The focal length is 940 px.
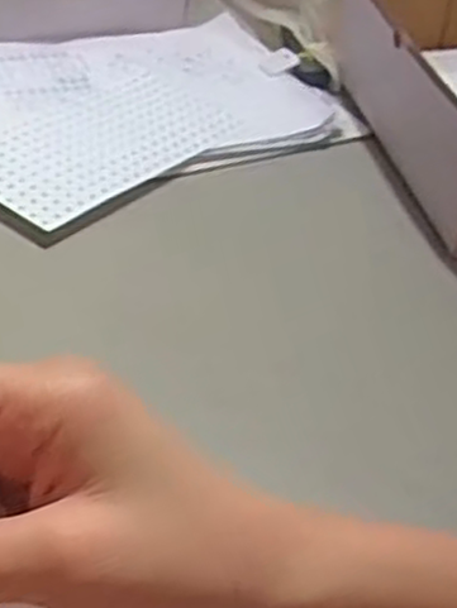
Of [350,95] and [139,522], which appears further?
[350,95]

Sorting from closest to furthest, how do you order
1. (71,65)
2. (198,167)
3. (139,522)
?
(139,522) < (198,167) < (71,65)

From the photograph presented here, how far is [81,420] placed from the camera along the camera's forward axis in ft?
0.804

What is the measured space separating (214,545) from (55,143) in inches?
20.20

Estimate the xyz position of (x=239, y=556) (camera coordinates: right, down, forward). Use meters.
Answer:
(0.003, 0.070, 0.262)

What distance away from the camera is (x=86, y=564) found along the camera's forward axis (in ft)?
0.775

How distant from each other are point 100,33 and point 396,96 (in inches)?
11.69

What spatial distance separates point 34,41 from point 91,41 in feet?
0.182

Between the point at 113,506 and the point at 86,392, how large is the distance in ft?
0.102

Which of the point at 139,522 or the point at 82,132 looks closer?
the point at 139,522

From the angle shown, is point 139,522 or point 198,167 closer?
point 139,522

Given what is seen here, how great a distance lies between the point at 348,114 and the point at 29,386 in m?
0.602

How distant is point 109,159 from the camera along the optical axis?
706 mm

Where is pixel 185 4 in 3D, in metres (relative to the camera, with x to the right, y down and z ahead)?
(-0.042, -0.289, 0.907)

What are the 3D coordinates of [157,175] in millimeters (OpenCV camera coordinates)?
(-53, -96, 702)

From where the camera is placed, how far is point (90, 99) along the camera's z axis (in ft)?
2.564

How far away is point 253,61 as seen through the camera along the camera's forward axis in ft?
2.865

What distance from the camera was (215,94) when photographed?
2.680 ft

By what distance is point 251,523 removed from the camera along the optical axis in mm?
269

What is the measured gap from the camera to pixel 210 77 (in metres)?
0.843

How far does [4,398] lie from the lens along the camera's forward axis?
9.65 inches

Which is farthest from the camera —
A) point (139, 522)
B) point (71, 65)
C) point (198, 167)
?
point (71, 65)

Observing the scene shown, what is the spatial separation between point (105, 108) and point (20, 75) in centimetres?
8.4
